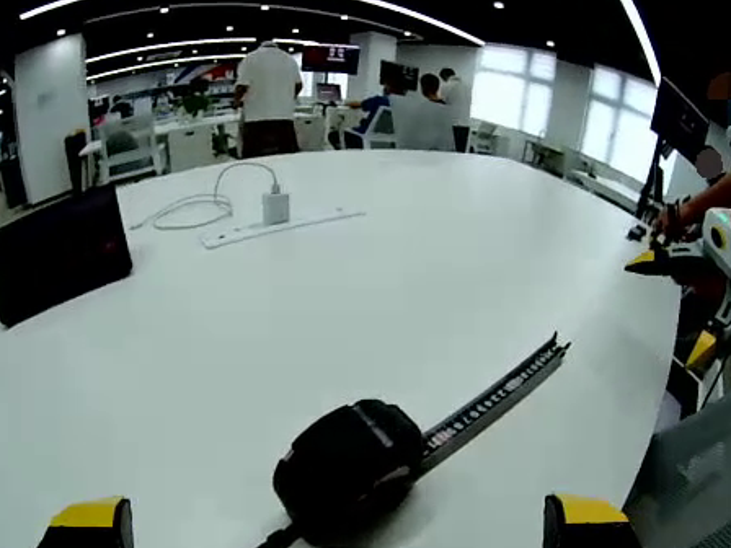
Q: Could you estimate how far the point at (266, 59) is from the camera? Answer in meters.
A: About 2.624 meters
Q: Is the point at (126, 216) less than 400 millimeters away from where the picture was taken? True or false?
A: False
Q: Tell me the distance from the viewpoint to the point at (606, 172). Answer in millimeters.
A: About 3979 millimeters
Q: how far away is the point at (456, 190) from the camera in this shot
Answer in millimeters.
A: About 905 millimeters
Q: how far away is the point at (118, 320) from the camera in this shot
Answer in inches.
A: About 12.9 inches
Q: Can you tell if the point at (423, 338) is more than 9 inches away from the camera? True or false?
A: True
